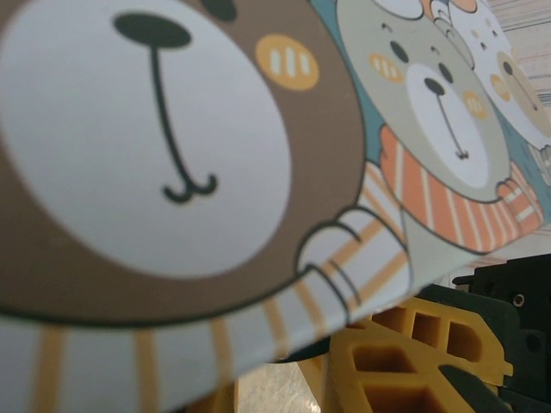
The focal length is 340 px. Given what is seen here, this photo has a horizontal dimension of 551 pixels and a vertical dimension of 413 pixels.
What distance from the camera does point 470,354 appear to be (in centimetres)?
10.4

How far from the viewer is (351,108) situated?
0.226ft

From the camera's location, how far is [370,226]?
0.199 feet

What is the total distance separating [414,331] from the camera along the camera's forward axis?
0.362 ft

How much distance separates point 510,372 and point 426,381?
0.212ft

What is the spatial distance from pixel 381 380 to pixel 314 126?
47mm

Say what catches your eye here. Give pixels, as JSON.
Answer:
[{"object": "padlock", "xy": [303, 351]}]

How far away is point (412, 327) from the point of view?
109mm

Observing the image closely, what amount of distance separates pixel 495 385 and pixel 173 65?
120 mm

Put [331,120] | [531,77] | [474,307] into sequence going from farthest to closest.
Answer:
1. [531,77]
2. [474,307]
3. [331,120]

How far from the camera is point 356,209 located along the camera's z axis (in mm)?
60

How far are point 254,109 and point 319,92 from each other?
0.054ft

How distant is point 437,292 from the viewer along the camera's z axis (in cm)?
11.2

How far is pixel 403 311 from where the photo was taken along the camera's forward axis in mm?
109

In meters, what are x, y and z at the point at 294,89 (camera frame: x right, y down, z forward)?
(0.004, -0.021, 0.062)

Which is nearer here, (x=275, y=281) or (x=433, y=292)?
(x=275, y=281)

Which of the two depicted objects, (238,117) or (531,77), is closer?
(238,117)

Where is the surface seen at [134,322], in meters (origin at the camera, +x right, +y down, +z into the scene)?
(-0.017, 0.014, 0.041)
